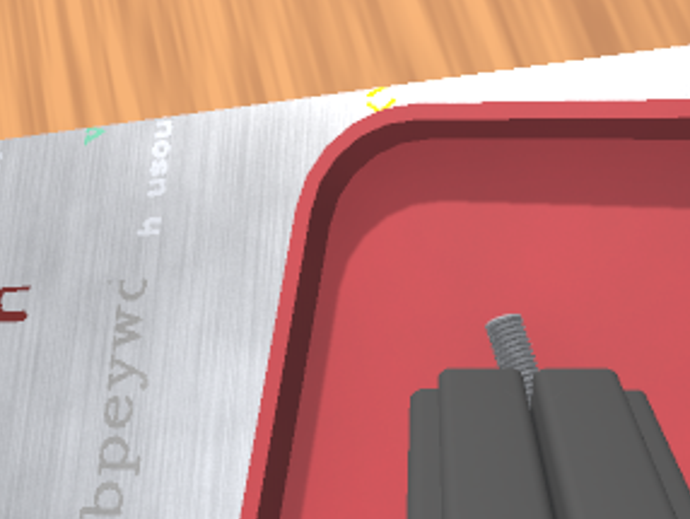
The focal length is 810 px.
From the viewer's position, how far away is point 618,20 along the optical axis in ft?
0.59

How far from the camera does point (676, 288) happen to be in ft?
0.51

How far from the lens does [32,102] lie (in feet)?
0.81

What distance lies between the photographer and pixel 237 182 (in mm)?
210

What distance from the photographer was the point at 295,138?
206mm

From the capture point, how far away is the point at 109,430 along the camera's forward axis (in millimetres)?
205

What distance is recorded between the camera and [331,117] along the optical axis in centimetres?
20.4

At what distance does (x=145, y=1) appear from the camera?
0.789ft

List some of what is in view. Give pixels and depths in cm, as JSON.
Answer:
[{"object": "tray", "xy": [599, 273], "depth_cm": 16.3}]
